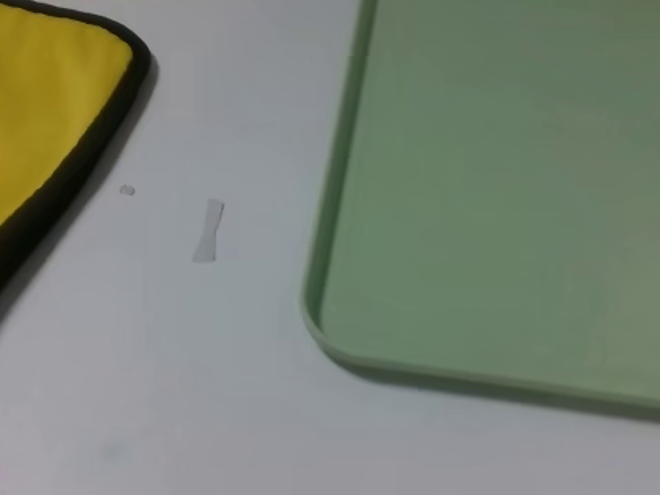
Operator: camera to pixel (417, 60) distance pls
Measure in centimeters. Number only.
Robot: 55.3
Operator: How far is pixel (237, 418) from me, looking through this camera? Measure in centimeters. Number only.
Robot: 40.8
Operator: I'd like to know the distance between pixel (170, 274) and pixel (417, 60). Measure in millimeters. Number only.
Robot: 198
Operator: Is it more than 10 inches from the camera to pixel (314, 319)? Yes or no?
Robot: yes
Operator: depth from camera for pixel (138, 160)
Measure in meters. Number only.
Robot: 0.502
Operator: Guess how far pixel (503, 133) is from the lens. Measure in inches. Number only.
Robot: 20.4
